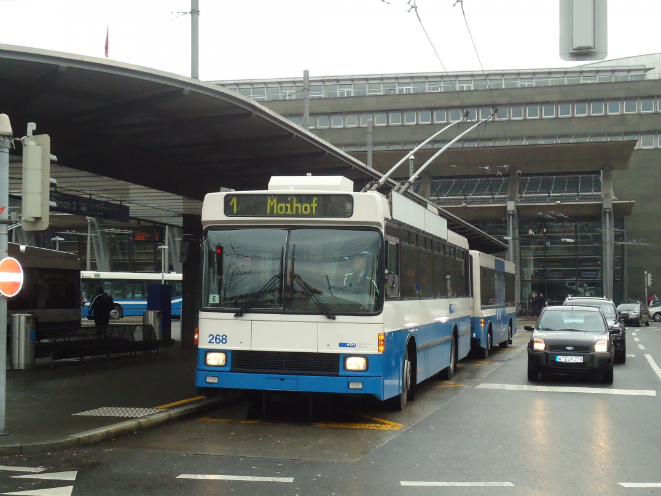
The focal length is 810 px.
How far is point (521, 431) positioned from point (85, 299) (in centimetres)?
4696

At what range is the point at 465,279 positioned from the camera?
773 inches

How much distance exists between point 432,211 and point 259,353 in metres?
7.11

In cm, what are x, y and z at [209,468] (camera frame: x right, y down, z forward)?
(-118, 216, 797)

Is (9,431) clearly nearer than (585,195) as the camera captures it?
Yes

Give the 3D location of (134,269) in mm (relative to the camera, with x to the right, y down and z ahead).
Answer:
(-12767, 1404, 53275)

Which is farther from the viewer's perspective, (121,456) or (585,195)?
(585,195)

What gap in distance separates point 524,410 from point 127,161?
10148mm

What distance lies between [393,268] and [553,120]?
180ft

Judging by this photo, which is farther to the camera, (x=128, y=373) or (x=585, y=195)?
(x=585, y=195)

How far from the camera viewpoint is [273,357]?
1062cm

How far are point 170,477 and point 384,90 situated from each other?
6703 cm

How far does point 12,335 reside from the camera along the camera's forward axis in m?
17.4

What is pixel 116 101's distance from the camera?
13.2m

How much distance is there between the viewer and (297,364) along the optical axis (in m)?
10.6

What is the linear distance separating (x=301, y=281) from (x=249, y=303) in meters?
0.74

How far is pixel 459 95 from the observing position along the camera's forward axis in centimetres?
6262

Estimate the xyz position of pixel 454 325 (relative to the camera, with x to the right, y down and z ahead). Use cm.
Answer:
(265, 166, 1740)

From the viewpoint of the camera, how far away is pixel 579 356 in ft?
52.9

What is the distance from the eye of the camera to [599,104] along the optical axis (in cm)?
6335

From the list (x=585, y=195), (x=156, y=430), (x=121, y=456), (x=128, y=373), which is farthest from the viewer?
(x=585, y=195)

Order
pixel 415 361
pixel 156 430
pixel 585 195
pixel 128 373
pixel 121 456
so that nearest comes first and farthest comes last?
pixel 121 456
pixel 156 430
pixel 415 361
pixel 128 373
pixel 585 195

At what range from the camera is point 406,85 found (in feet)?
238
